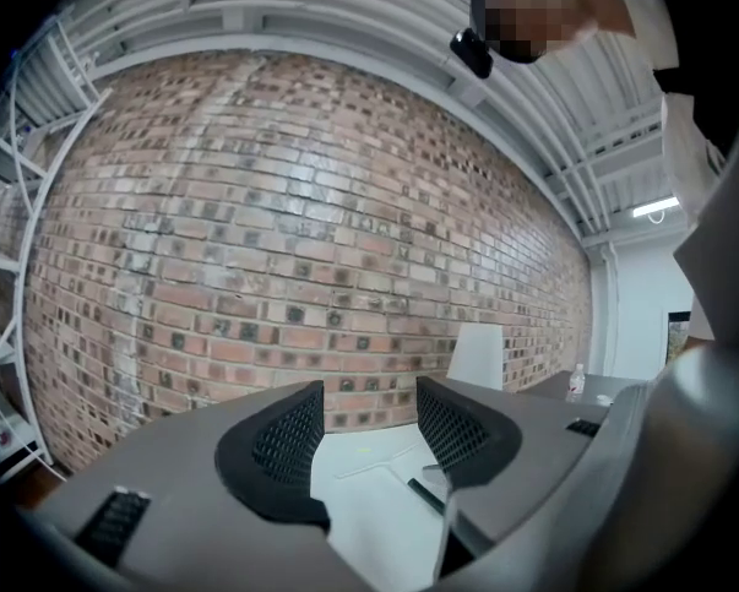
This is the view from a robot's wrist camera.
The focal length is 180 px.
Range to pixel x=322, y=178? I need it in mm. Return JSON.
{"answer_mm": 510}
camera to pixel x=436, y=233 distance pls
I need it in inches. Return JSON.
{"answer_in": 25.7}
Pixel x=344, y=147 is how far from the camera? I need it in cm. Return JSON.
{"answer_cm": 53.9}
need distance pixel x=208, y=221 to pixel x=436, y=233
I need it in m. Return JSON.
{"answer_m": 0.746}
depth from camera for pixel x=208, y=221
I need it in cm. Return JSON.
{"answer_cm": 39.2}
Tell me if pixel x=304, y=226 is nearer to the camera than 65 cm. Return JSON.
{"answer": true}
